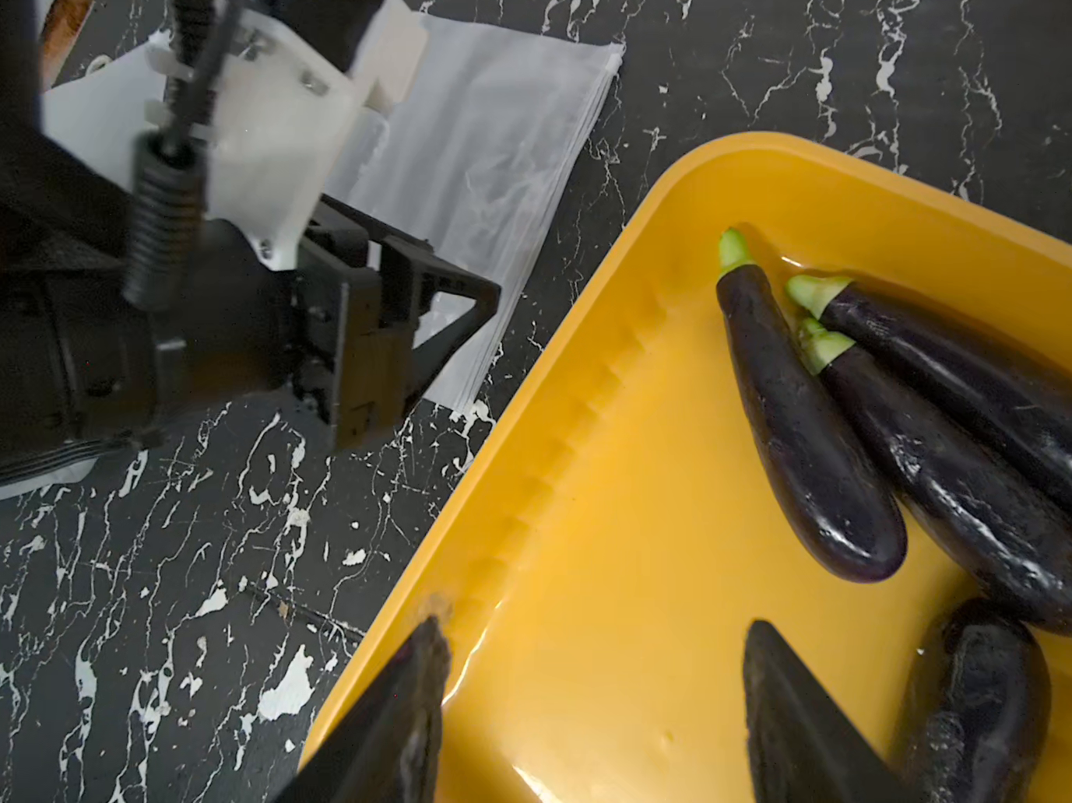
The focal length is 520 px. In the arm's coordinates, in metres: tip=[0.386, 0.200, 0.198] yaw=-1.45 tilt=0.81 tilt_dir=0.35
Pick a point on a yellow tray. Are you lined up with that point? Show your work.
Yellow tray: pixel (637, 565)
Going straight down, the gripper lands at: (680, 577)
Error right in the picture ~ -0.022 m
Error up in the picture ~ 0.005 m
Picture right, in the arm's axes = (cos(yaw), sin(yaw)) = (cos(-1.45), sin(-1.45)) = (0.121, -0.993)
Picture up, in the arm's axes = (-sin(yaw), cos(yaw)) = (0.993, 0.121)
Move = error right * picture right + error up * picture up = -0.022 * (0.121, -0.993) + 0.005 * (0.993, 0.121) = (0.002, 0.022) m
New position = tip + move = (0.386, 0.200) + (0.002, 0.022) = (0.388, 0.222) m
Length of the move = sqrt(0.002**2 + 0.022**2) = 0.022 m
Lined up (within 0.02 m)? 0.022 >= 0.02, so no
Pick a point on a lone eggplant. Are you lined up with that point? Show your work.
Lone eggplant: pixel (978, 702)
Going straight down, the gripper lands at: (680, 577)
Error right in the picture ~ 0.111 m
Error up in the picture ~ -0.036 m
Picture right, in the arm's axes = (cos(yaw), sin(yaw)) = (cos(-1.45), sin(-1.45)) = (0.121, -0.993)
Picture up, in the arm's axes = (-sin(yaw), cos(yaw)) = (0.993, 0.121)
Move = error right * picture right + error up * picture up = 0.111 * (0.121, -0.993) + (-0.036) * (0.993, 0.121) = (-0.022, -0.115) m
New position = tip + move = (0.386, 0.200) + (-0.022, -0.115) = (0.364, 0.085) m
Length of the move = sqrt((-0.022)**2 + (-0.115)**2) = 0.117 m
Lined up (within 0.02 m)? 0.117 >= 0.02, so no
